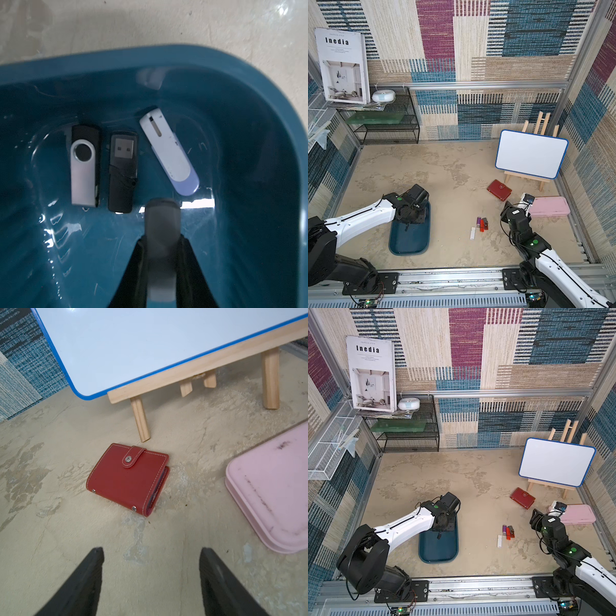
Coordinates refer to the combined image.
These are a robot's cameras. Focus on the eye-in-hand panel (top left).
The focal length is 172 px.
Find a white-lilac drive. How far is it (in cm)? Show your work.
Location: (169, 154)
Endpoints: (148, 112), (192, 194)
Apparent size = √((192 - 148)² + (194 - 112)²) = 93 px
True size ≈ 5.8 cm
Depth = focal length · true size / apparent size = 172 · 5.8 / 93 = 10.7 cm
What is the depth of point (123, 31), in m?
0.107
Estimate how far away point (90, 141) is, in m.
0.111
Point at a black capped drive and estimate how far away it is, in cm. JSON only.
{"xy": [122, 173], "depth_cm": 11.3}
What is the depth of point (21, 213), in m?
0.120
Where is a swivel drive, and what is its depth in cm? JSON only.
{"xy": [85, 170], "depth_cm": 11.3}
